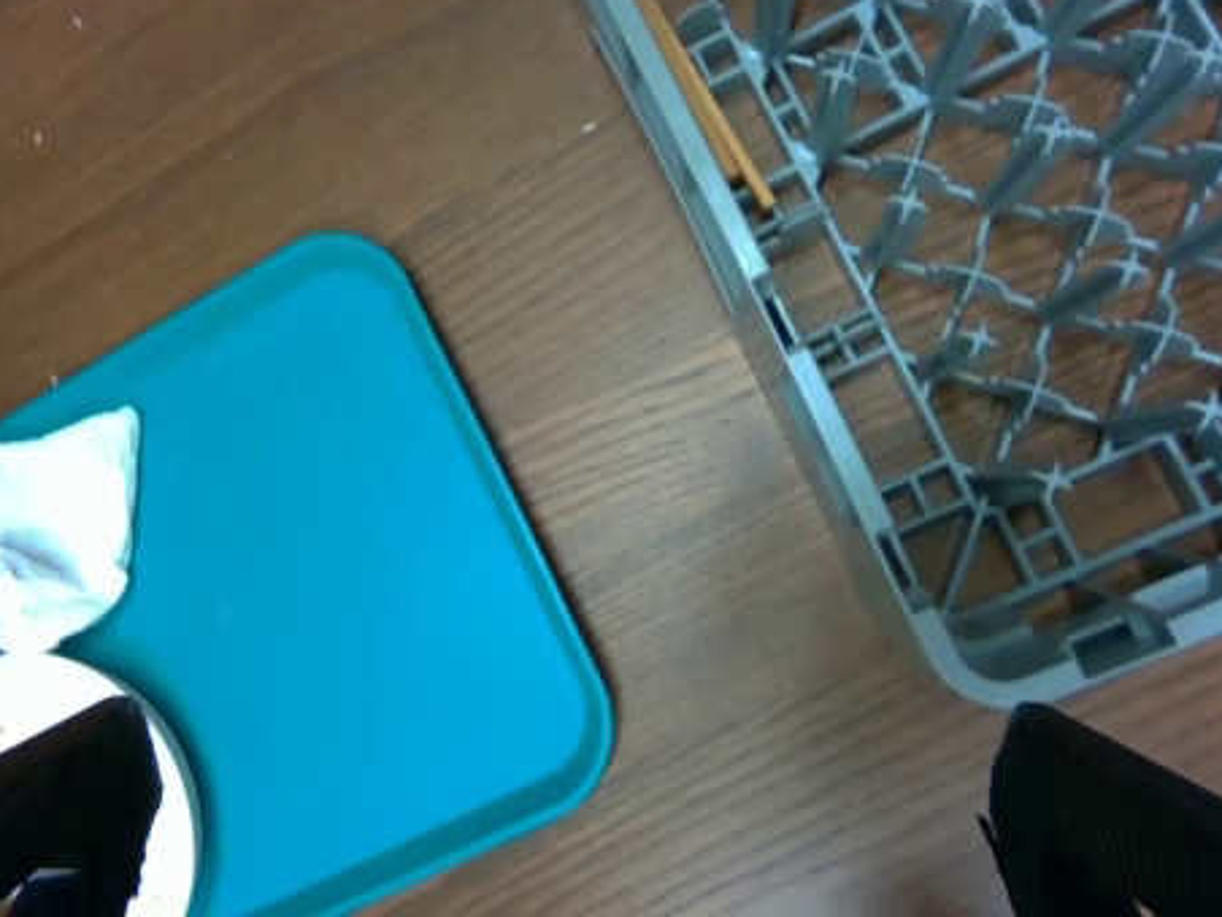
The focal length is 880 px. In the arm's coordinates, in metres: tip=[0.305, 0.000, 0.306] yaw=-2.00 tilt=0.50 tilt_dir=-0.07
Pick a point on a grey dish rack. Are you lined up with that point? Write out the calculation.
Grey dish rack: pixel (1104, 390)
Spot straight below the gripper: (702, 530)
Offset right in the image ≈ 0.167 m
Offset up in the image ≈ 0.062 m
Image right, in the arm's axes = (cos(yaw), sin(yaw)) = (cos(-2.00), sin(-2.00)) = (-0.416, -0.909)
Image up, in the arm's axes = (-sin(yaw), cos(yaw)) = (0.909, -0.416)
Move = offset right · image right + offset up · image up = 0.167 · (-0.416, -0.909) + 0.062 · (0.909, -0.416) = (-0.013, -0.178) m
Goal = tip + move = (0.305, 0.000) + (-0.013, -0.178) = (0.292, -0.178) m
Length of the move = √((-0.013)² + (-0.178)²) = 0.178 m
Lined up (within 0.02 m)? 0.178 ≥ 0.02, so no
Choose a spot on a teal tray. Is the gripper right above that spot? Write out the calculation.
Teal tray: pixel (341, 634)
Spot straight below the gripper: (702, 530)
Offset right in the image ≈ -0.178 m
Offset up in the image ≈ -0.056 m
Image right, in the arm's axes = (cos(yaw), sin(yaw)) = (cos(-2.00), sin(-2.00)) = (-0.416, -0.909)
Image up, in the arm's axes = (-sin(yaw), cos(yaw)) = (0.909, -0.416)
Move = offset right · image right + offset up · image up = -0.178 · (-0.416, -0.909) + (-0.056) · (0.909, -0.416) = (0.023, 0.185) m
Goal = tip + move = (0.305, 0.000) + (0.023, 0.185) = (0.328, 0.185) m
Length of the move = √(0.023² + 0.185²) = 0.186 m
Lined up (within 0.02 m)? 0.186 ≥ 0.02, so no
